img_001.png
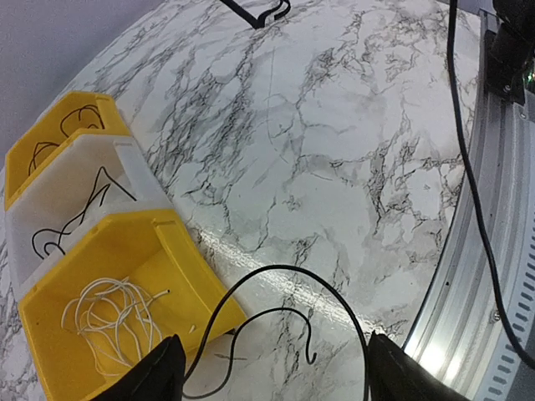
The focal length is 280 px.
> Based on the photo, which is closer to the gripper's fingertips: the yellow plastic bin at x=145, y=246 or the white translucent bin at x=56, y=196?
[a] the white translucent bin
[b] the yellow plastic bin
b
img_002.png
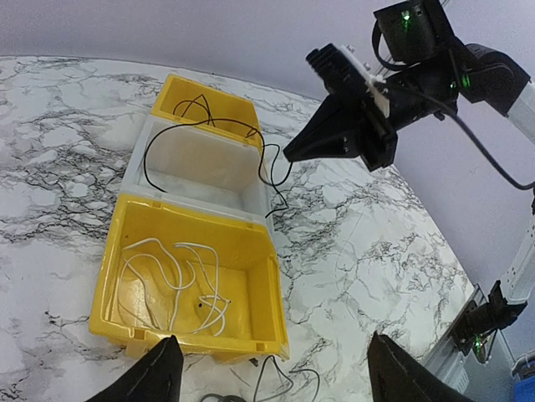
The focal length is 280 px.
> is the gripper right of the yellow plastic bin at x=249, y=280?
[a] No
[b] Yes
b
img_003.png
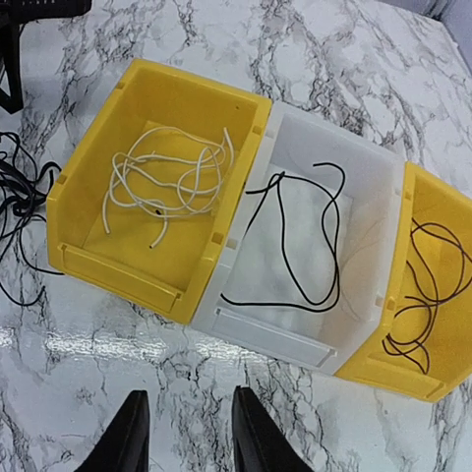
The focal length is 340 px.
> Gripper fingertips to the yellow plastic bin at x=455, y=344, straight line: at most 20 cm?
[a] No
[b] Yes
a
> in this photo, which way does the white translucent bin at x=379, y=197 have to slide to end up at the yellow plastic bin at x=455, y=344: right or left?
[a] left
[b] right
b
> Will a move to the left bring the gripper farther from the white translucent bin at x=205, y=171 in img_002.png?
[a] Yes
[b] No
b
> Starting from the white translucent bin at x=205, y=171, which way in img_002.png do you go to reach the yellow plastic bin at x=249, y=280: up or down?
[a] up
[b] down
b
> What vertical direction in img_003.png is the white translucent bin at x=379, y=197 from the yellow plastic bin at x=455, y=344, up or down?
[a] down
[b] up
b
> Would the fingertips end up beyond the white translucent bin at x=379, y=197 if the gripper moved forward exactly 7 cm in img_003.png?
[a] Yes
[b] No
b
